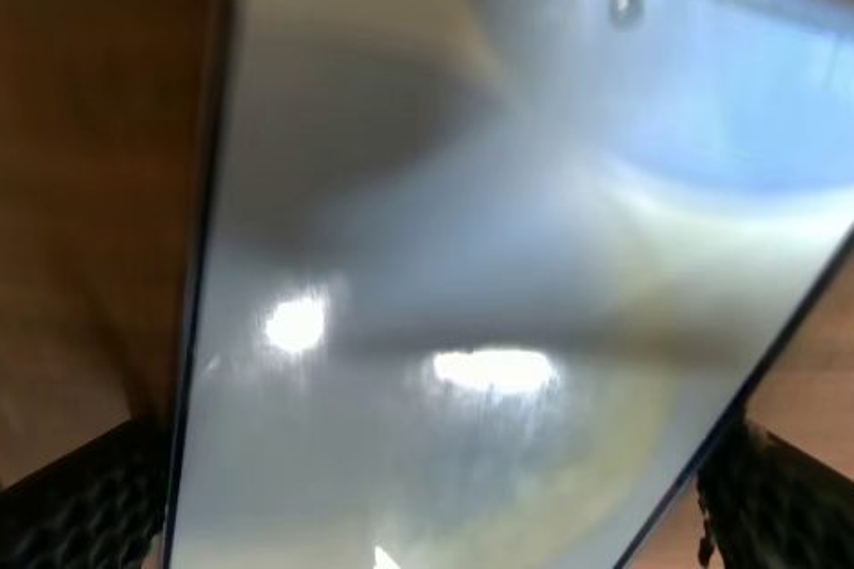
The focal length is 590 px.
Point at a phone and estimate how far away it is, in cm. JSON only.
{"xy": [573, 125], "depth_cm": 6.9}
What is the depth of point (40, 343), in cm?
8.7
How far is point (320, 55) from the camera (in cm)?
6.6
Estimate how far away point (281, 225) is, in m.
0.076
